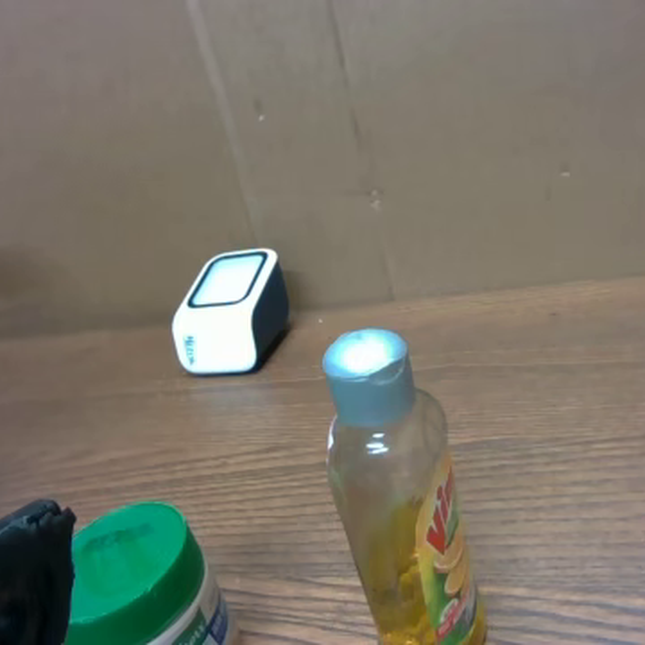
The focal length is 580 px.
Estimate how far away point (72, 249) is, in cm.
74.1
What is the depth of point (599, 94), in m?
0.526
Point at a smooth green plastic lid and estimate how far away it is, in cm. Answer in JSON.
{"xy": [138, 558], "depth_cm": 25.3}
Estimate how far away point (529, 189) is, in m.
0.577
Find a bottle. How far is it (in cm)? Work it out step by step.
Location: (389, 457)
Edges: (336, 504), (452, 480)
Apparent size = √((452 − 336)² + (504 − 480)²) = 118 px
True size ≈ 4.5 cm
Depth = focal length × true size / apparent size = 580 × 4.5 / 118 = 22.1 cm
